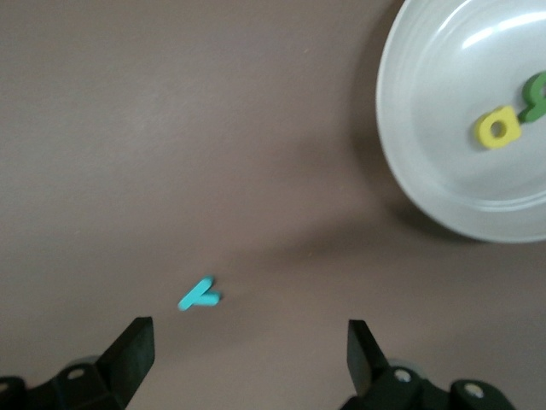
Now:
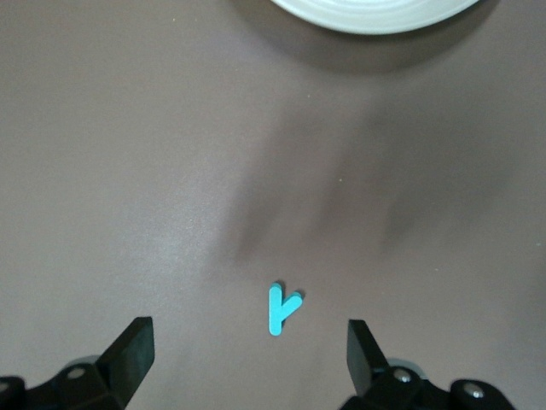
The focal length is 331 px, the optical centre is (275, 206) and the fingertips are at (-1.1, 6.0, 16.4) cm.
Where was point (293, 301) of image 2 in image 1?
[211, 297]
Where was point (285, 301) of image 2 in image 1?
[205, 294]
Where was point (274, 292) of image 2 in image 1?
[203, 283]
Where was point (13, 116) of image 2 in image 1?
out of view
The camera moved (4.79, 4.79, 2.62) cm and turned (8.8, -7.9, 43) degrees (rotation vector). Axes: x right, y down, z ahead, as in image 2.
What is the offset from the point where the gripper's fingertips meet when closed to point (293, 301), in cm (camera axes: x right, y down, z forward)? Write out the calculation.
In image 1: (211, 297)
Lens distortion: small
With the camera's turn undone = (211, 297) rotated by (-8.8, 7.9, -43) degrees = (353, 354)
Shift in x = 353 − 293 = 60 px
Pixels from centre = 353 − 275 = 78 px
Depth = (focal length × move right − pixels from centre × move ahead) ÷ shift = (331 × 4.79 − 78 × 2.62) ÷ 60 = (1585.49 − 204.36) ÷ 60 = 1381.13 ÷ 60 = 23.0 cm
Right of the camera = (x − centre x) × depth ÷ focal length = (293 − 275) × 23.0 ÷ 331 = 1.3 cm
Down from the camera = (y − centre y) × depth ÷ focal length = (301 − 206) × 23.0 ÷ 331 = 6.6 cm
Offset = (right, down, depth) − fingertips = (1.3, 6.6, 23.0) − (-1.1, 6.0, 16.4) = (2.4, 0.6, 6.6) cm
Between the fingers? no
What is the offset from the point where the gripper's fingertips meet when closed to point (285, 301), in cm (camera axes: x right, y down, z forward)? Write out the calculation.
In image 1: (205, 294)
Lens distortion: small
With the camera's turn undone = (205, 294) rotated by (-8.8, 7.9, -43) degrees = (346, 355)
Shift in x = 346 − 285 = 61 px
Pixels from centre = 346 − 275 = 71 px
Depth = (focal length × move right − pixels from centre × move ahead) ÷ shift = (331 × 4.79 − 71 × 2.62) ÷ 61 = (1585.49 − 186.02) ÷ 61 = 1399.47 ÷ 61 = 22.9 cm
Right of the camera = (x − centre x) × depth ÷ focal length = (285 − 275) × 22.9 ÷ 331 = 0.7 cm
Down from the camera = (y − centre y) × depth ÷ focal length = (301 − 206) × 22.9 ÷ 331 = 6.6 cm
Offset = (right, down, depth) − fingertips = (0.7, 6.6, 22.9) − (-1.1, 6.0, 16.4) = (1.8, 0.6, 6.5) cm
Between the fingers? no
